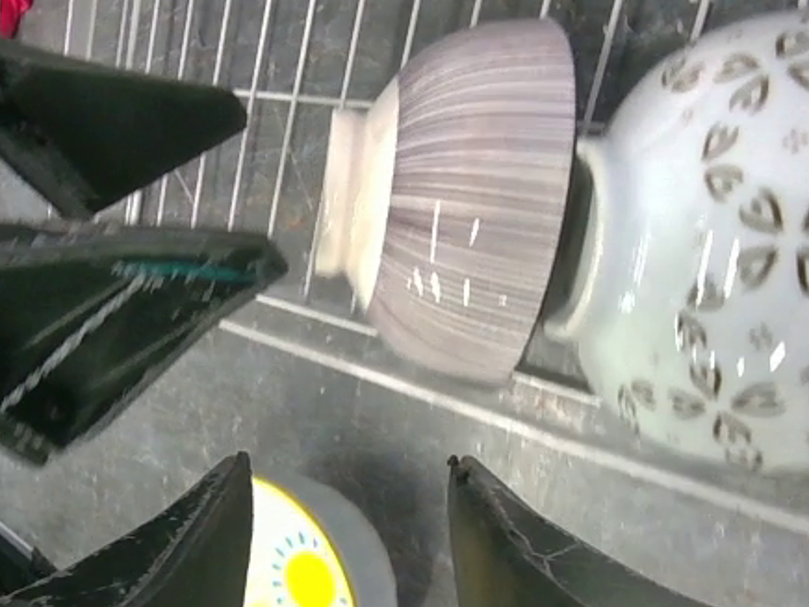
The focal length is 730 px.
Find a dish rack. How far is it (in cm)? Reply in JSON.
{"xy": [307, 32], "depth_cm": 36.1}
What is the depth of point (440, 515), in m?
0.34
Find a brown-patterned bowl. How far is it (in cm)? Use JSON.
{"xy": [446, 180], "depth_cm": 18.0}
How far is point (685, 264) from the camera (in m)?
0.14
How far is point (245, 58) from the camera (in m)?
0.39
